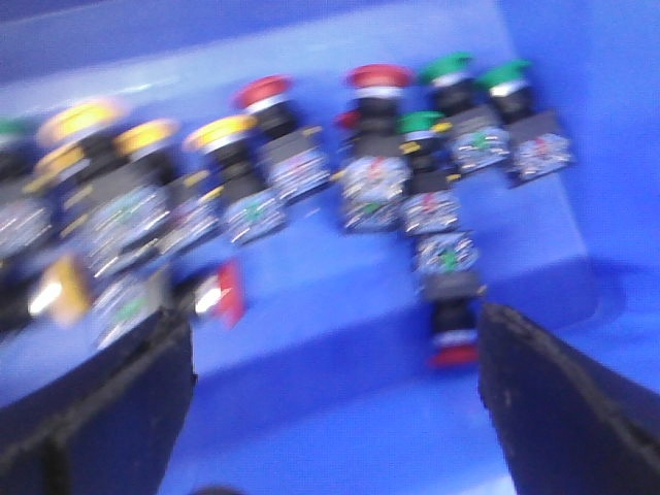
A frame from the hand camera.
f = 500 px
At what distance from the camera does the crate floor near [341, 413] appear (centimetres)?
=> Somewhere near 31 centimetres.
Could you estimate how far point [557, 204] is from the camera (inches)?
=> Somewhere near 14 inches.
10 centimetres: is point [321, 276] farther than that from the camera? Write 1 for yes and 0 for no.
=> 1
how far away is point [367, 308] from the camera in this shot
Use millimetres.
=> Around 325 millimetres.
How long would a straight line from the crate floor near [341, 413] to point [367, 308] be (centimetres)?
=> That's roughly 6 centimetres.
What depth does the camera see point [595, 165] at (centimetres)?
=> That's 31 centimetres.
